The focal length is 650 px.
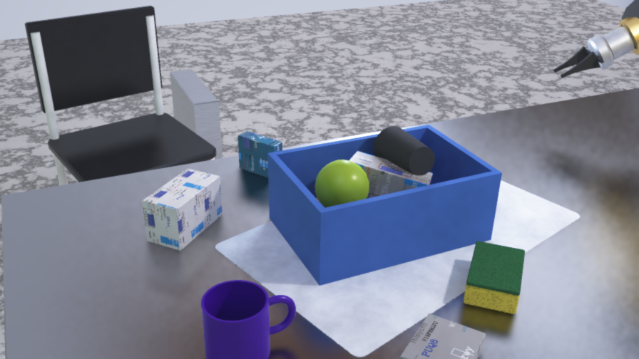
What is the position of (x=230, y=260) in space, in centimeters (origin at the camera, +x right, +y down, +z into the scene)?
(-13.3, 12.1, 97.8)

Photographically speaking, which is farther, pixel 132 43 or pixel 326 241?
pixel 132 43

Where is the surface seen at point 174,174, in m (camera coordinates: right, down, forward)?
(-0.271, -0.010, 1.223)

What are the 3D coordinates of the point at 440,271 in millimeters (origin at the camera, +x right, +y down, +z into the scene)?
(178, 136, 961)

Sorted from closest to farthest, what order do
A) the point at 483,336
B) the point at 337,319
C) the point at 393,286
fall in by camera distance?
1. the point at 483,336
2. the point at 337,319
3. the point at 393,286

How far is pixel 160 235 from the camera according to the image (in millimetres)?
1003

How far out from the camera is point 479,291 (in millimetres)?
878

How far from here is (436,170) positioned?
1.13 metres

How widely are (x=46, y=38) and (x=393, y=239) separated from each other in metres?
1.57

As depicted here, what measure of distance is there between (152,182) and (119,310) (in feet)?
1.19

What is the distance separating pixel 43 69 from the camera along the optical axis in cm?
207.9

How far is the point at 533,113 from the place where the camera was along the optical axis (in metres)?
1.52

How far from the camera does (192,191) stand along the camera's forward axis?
1.01 meters

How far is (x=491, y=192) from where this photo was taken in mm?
992

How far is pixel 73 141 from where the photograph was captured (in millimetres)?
2181

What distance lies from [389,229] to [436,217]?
80 millimetres

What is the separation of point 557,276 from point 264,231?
17.70 inches

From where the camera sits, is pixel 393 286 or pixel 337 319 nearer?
pixel 337 319

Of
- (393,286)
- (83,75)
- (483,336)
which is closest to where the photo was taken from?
(483,336)

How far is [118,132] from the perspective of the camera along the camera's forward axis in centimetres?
224.8

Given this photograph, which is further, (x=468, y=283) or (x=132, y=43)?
(x=132, y=43)

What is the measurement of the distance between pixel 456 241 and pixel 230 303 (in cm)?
37.8

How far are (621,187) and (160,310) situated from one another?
85.1 cm
